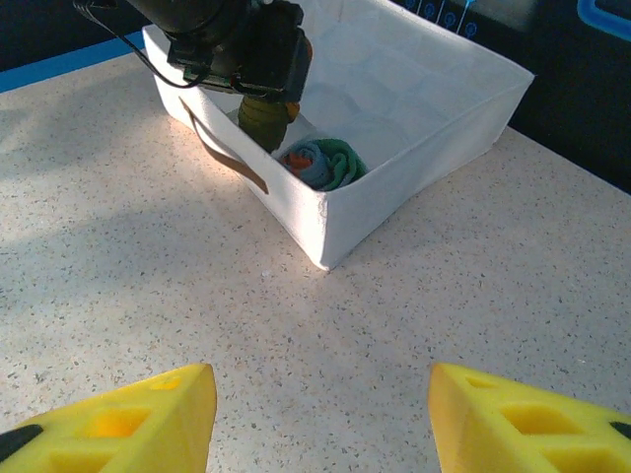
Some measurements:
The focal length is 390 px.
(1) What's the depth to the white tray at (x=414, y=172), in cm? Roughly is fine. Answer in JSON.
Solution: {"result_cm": 38}
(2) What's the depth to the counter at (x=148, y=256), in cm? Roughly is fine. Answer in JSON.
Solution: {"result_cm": 38}
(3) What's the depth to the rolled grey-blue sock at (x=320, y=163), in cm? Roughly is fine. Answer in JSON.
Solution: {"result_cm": 33}
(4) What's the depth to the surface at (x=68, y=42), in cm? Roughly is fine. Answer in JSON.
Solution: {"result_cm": 61}
